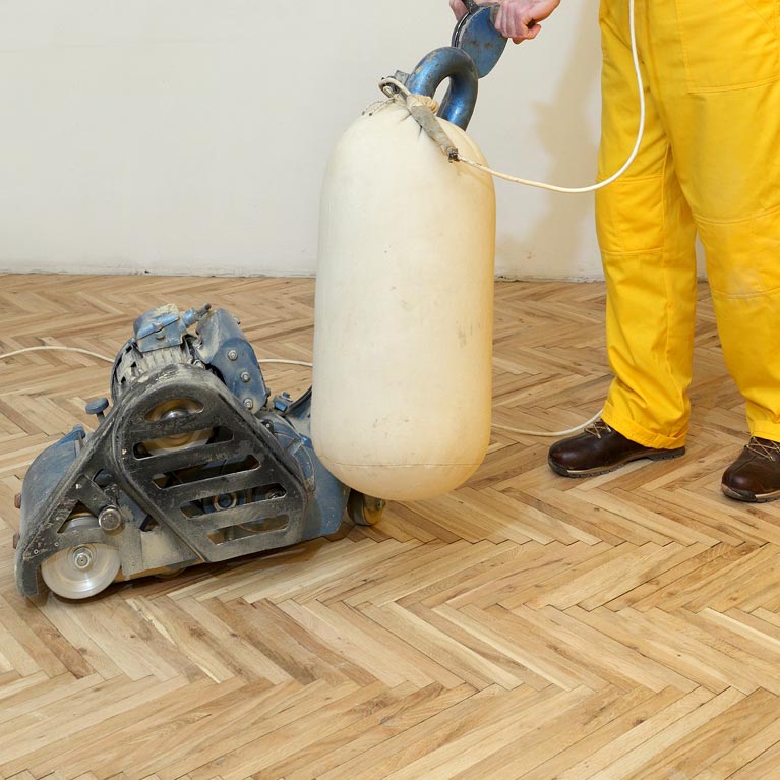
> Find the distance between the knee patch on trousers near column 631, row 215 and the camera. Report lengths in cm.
372.0
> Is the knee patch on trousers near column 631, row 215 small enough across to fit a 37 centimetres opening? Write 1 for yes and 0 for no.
1
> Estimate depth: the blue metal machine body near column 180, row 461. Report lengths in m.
3.172
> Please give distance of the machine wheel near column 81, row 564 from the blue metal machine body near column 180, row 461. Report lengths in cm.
28.0
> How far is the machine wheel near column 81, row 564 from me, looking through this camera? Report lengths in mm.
3214
